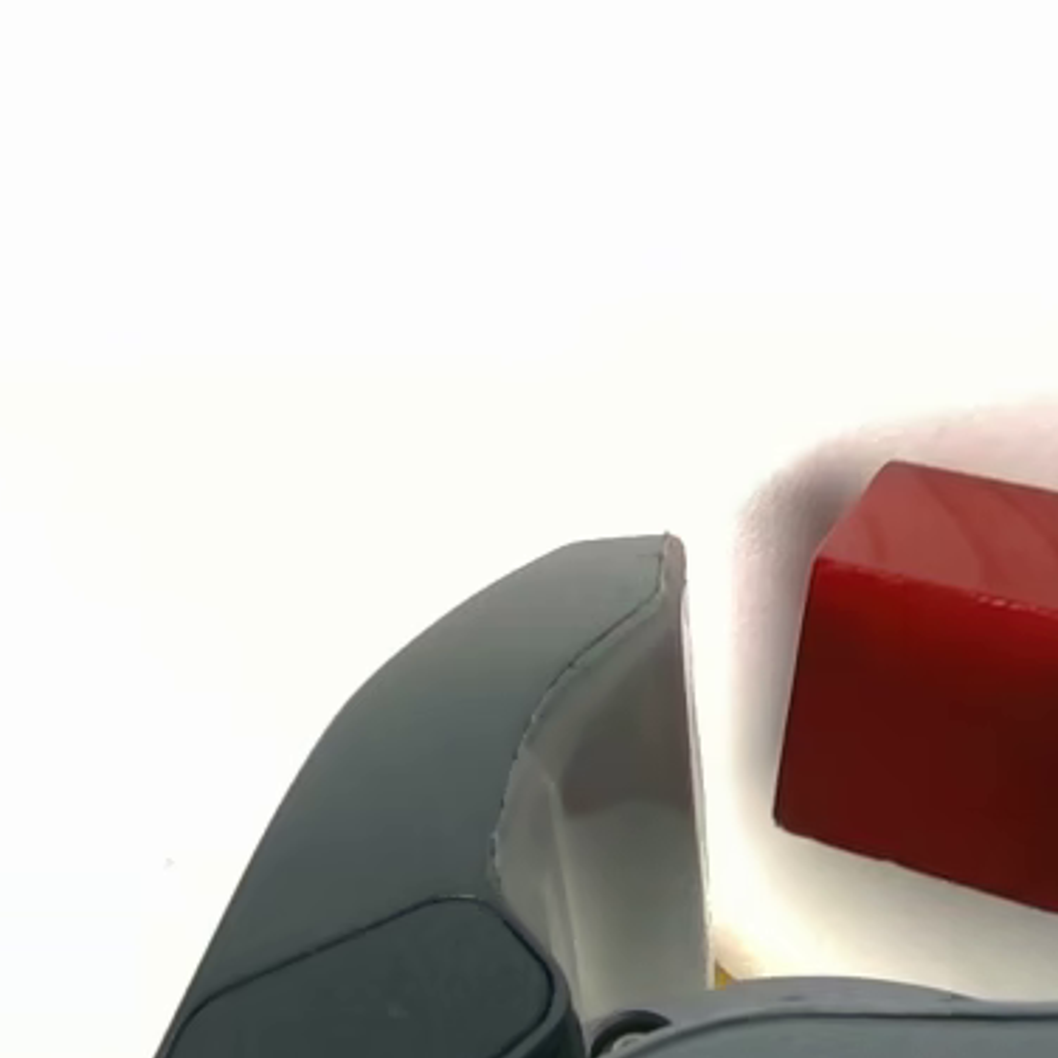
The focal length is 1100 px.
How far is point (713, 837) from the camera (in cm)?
20.5
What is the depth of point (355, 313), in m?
0.185
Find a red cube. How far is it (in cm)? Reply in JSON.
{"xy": [983, 634], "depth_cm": 12.5}
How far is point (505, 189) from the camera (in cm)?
16.5
